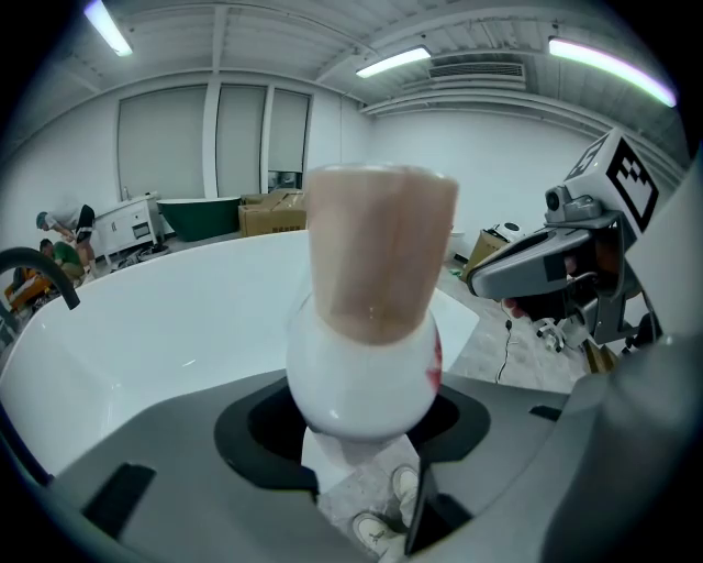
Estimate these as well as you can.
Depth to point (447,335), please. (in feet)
1.2
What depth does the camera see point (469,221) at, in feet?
7.6
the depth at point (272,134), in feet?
7.5
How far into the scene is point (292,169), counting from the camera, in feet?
9.6
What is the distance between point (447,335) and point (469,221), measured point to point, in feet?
9.2
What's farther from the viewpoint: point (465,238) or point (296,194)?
point (465,238)
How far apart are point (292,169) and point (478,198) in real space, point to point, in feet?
11.3
